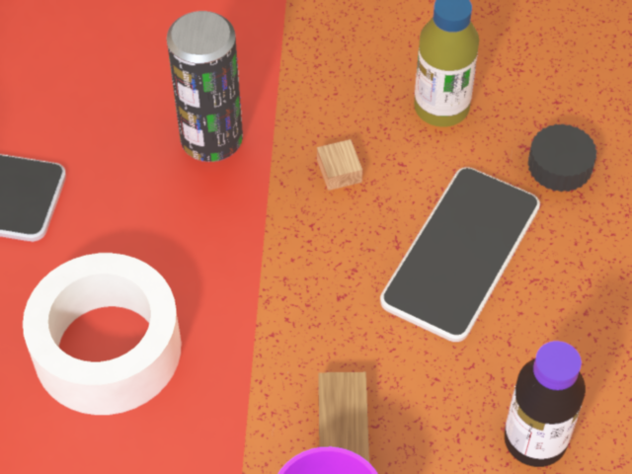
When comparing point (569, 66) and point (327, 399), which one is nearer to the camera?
point (327, 399)

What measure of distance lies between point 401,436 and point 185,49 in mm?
334

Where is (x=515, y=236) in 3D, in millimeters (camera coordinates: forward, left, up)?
(1128, -160, 0)

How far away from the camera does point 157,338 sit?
103.1 centimetres

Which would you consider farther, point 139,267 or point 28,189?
point 28,189

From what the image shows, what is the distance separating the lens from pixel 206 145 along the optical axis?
1.155 meters

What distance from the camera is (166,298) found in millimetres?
1049

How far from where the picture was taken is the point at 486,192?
45.36 inches

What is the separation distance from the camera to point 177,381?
106.5cm

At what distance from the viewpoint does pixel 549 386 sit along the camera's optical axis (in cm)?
94.2

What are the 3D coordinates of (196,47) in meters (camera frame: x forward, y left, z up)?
(1.072, 0.091, 0.144)

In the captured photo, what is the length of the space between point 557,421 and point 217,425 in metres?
0.252

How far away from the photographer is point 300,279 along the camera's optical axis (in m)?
1.115

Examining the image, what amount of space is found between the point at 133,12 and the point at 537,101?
14.58 inches

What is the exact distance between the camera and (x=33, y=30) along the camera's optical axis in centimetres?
126.1

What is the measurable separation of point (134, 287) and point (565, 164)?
0.364 meters

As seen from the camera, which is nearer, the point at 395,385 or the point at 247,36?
the point at 395,385
